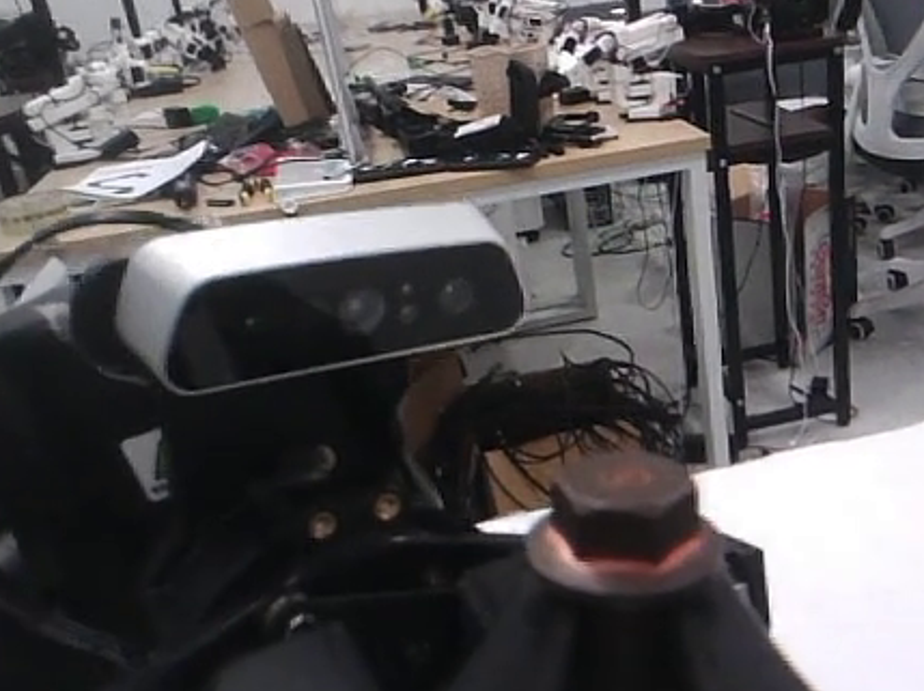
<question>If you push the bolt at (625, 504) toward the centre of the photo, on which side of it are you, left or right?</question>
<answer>right</answer>
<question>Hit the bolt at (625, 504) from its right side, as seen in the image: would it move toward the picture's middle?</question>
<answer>yes</answer>
